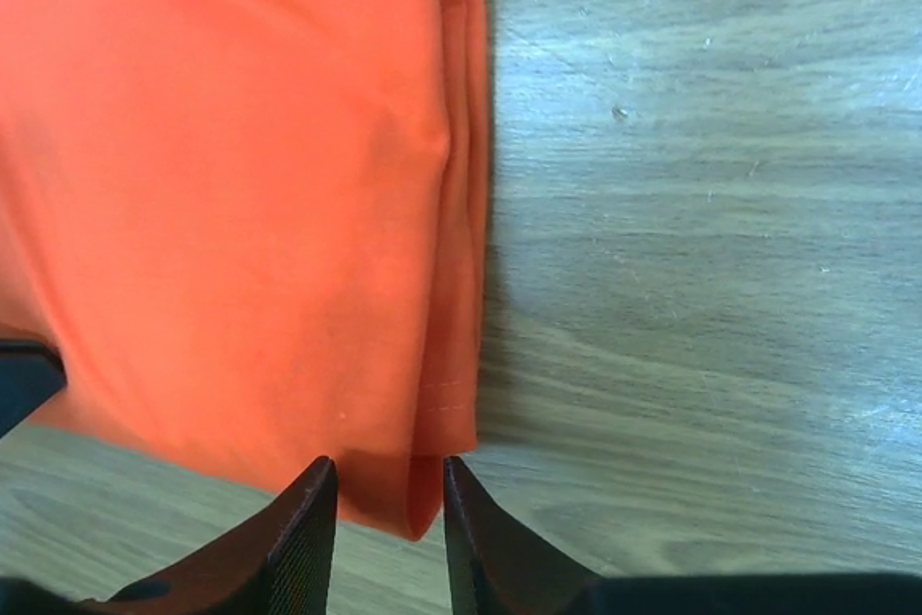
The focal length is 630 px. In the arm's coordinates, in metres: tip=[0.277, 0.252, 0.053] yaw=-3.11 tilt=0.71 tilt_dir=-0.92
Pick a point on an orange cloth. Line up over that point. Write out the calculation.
Orange cloth: at (220, 199)
Where the gripper would land: (391, 467)
Offset right in the picture ≈ -0.055 m
Offset up in the picture ≈ 0.061 m
Picture right, in the arm's axes = (cos(yaw), sin(yaw)) = (cos(-3.11), sin(-3.11)) = (-1.000, -0.032)
Picture up, in the arm's axes = (-sin(yaw), cos(yaw)) = (0.032, -1.000)
Move = offset right × picture right + offset up × picture up = -0.055 × (-1.000, -0.032) + 0.061 × (0.032, -1.000) = (0.057, -0.059) m
New position = tip + move = (0.277, 0.252) + (0.057, -0.059) = (0.334, 0.193) m
Distance to move = √(0.057² + (-0.059)²) = 0.082 m
Lined up already (within 0.02 m)? 0.082 ≥ 0.02, so no
